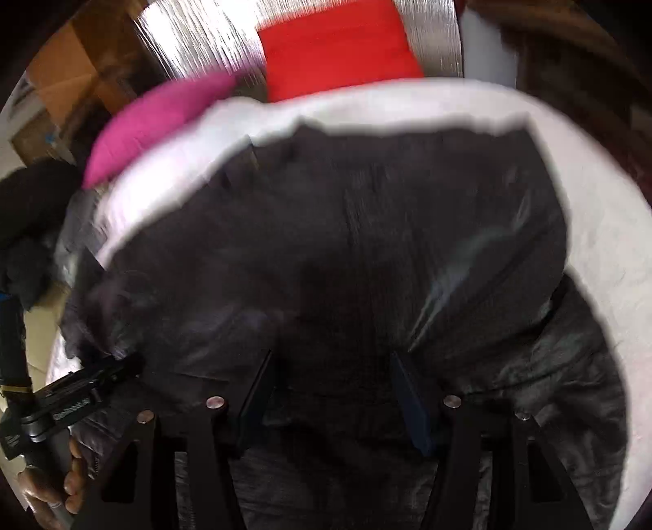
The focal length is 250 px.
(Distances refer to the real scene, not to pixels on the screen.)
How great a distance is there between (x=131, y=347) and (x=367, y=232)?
0.235 meters

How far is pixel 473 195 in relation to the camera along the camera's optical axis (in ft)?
0.421

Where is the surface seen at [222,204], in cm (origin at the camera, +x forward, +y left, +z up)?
(23.3, 11.1, 8.5)

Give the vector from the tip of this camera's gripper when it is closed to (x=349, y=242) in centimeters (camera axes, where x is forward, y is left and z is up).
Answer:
(1.9, -1.0, 6.3)

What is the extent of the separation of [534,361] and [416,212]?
107 millimetres

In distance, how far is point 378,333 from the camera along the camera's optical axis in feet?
0.391

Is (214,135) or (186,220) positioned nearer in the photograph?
(186,220)

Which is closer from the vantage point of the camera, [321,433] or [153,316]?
[321,433]

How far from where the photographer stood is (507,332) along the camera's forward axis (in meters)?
0.096

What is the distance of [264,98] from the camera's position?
1.653 feet

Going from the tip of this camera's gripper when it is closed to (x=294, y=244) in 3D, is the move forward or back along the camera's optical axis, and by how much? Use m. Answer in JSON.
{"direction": "forward", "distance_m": 0.032}

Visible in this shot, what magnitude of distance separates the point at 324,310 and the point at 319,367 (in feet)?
0.100

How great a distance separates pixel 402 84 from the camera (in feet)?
1.171

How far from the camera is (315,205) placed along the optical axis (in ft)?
0.565

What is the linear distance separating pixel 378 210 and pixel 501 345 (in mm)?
106

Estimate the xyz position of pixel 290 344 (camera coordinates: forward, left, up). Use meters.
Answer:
(0.132, 0.021, -0.031)

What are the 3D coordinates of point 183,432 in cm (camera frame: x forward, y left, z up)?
(6.1, 4.7, -4.7)

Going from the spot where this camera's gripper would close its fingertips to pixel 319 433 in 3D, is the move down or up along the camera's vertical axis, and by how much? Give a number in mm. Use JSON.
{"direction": "down", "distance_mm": 34}

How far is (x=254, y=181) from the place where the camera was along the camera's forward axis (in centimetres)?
23.5

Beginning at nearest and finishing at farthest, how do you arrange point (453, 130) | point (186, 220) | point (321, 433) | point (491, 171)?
point (321, 433) < point (491, 171) < point (453, 130) < point (186, 220)

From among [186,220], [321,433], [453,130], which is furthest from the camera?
[186,220]

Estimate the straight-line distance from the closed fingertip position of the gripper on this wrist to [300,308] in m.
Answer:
0.032

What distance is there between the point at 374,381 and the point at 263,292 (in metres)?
0.088

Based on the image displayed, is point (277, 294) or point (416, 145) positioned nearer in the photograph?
point (277, 294)

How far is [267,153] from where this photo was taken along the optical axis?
10.14 inches

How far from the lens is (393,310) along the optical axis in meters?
0.122

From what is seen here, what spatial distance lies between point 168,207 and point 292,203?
25.0 cm
